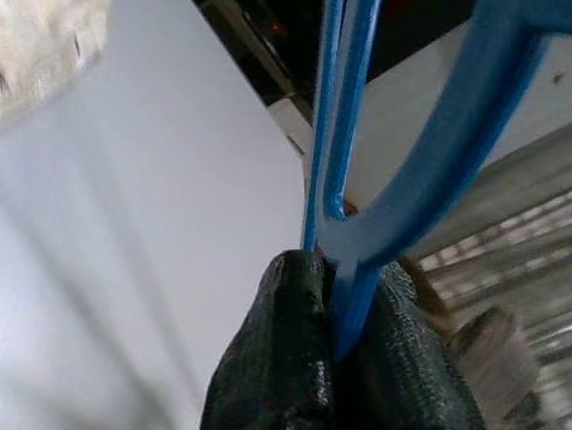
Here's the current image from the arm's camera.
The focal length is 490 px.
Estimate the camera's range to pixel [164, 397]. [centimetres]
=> 19.7 centimeters
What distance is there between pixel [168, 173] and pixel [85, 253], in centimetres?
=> 11.4 centimeters
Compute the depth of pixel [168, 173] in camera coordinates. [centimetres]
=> 30.7 centimeters
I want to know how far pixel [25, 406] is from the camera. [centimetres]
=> 14.3 centimeters
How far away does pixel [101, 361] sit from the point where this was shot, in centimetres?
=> 17.7 centimeters
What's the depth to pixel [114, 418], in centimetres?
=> 16.9 centimeters
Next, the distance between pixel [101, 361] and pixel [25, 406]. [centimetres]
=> 3.5 centimeters
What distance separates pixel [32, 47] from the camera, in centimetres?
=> 22.1 centimeters
